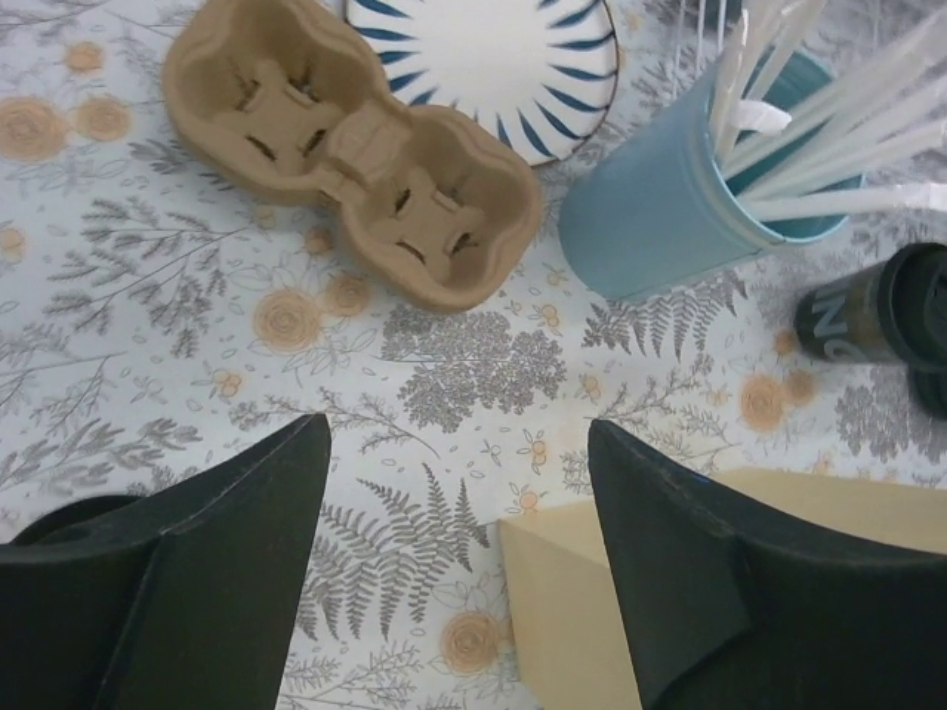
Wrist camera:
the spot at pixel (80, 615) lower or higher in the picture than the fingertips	lower
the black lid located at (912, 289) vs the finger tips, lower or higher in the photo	higher
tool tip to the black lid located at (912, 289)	38.0 cm
